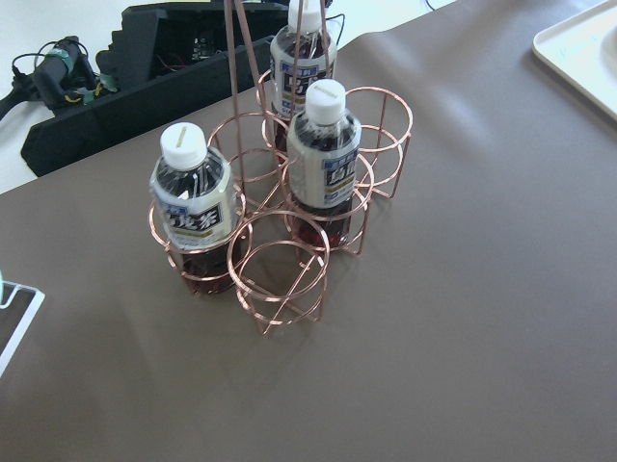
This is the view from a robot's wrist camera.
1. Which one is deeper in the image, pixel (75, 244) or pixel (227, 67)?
pixel (227, 67)
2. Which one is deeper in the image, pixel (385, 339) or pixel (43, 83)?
pixel (43, 83)
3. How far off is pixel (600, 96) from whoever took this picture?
61.6 cm
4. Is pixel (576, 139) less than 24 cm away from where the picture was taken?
no
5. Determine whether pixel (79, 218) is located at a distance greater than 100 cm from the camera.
no
